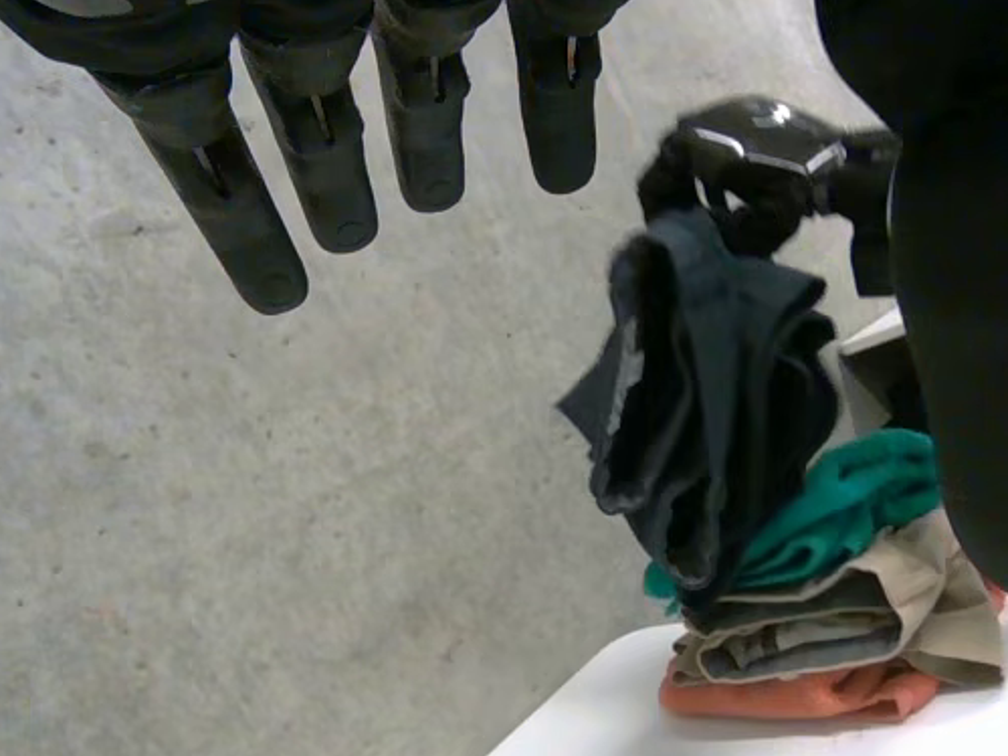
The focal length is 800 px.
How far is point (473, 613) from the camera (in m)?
0.820
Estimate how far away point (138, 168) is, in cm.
66.6
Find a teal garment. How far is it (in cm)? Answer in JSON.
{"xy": [855, 498], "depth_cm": 53.4}
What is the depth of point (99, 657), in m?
0.563
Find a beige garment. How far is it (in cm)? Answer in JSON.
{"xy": [885, 609], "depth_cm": 51.8}
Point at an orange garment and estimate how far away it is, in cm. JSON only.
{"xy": [804, 694], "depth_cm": 54.7}
